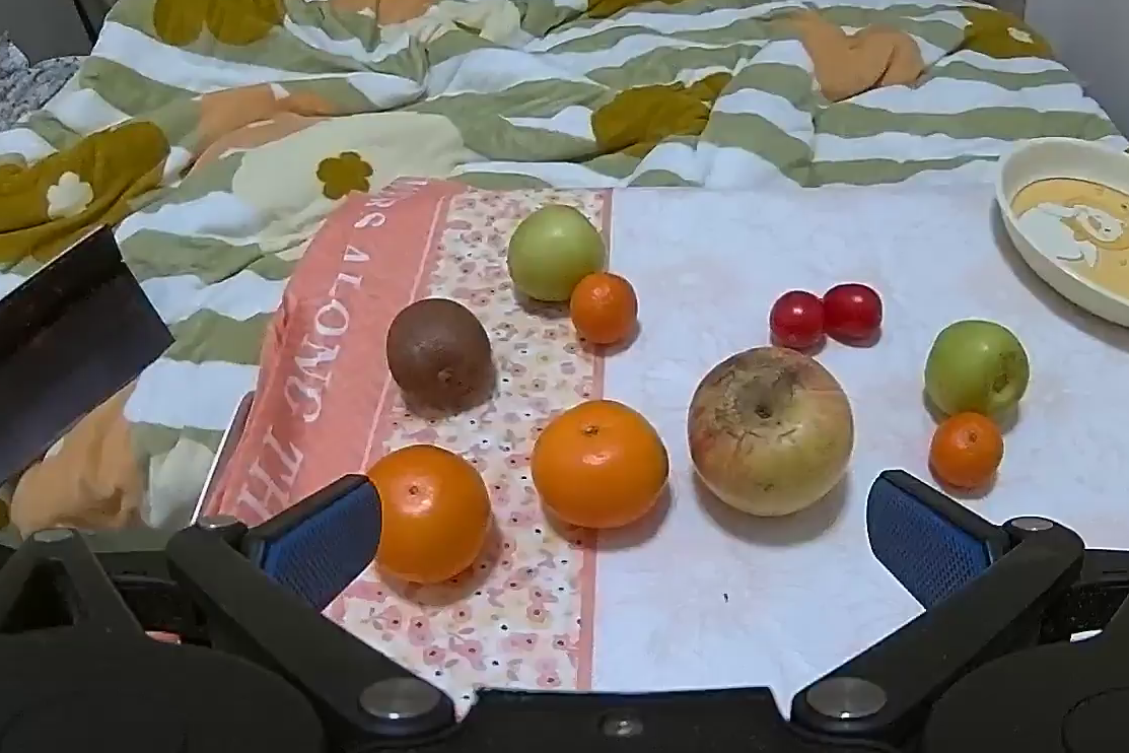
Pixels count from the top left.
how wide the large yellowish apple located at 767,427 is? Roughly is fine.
0.07 meters, roughly.
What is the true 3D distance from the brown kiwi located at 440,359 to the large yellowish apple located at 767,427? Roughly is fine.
It's about 0.16 meters.
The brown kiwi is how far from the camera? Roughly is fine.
It's roughly 0.36 meters from the lens.
